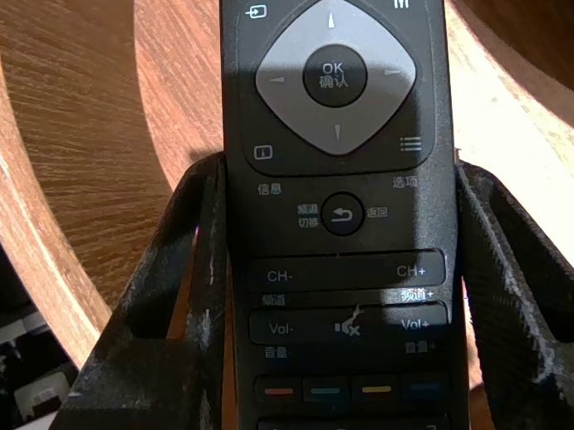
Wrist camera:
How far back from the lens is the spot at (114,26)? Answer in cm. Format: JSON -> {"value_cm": 23.2}
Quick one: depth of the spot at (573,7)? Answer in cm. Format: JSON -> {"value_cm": 21.9}
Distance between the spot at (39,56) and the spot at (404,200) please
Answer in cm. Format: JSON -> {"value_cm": 14.4}
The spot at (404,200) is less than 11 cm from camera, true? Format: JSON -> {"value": true}
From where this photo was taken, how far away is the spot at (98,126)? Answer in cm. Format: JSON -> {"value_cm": 20.6}
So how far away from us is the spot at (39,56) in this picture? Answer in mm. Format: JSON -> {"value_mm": 175}
